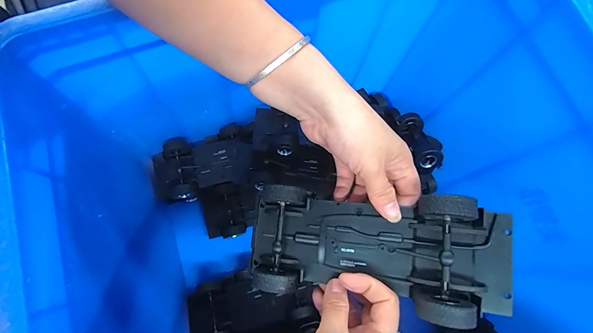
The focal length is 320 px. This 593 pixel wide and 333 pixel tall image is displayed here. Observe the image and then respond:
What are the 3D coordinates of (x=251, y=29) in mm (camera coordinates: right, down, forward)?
(-31, -93, 215)

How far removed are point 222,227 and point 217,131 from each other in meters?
0.163

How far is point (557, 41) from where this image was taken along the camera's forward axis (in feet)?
1.002

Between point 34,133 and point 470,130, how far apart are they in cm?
48.0

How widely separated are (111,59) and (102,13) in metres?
0.057

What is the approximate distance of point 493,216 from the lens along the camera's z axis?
241 mm

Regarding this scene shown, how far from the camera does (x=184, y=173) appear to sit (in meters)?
0.494

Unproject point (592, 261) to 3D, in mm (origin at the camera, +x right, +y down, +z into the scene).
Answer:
(294, 96, 338)

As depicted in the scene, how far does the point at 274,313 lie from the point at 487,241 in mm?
325

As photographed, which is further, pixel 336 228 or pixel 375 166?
pixel 336 228

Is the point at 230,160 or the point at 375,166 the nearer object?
the point at 375,166

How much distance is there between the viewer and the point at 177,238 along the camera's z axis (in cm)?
53.4

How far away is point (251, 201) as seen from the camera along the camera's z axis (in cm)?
53.8

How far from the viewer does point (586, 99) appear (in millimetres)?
300

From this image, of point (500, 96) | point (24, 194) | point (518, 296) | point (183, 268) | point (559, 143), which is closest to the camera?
point (24, 194)

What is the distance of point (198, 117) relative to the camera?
48.9cm

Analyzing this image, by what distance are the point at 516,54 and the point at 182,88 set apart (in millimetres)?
380

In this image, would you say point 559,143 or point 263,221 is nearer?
point 263,221

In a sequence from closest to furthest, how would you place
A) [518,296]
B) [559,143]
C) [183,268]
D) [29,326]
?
1. [29,326]
2. [559,143]
3. [518,296]
4. [183,268]

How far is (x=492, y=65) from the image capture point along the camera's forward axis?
379 mm

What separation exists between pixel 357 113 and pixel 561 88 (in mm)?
232

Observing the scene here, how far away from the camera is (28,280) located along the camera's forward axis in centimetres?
19.8

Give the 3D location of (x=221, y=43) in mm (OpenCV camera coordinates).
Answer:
(-52, -84, 218)
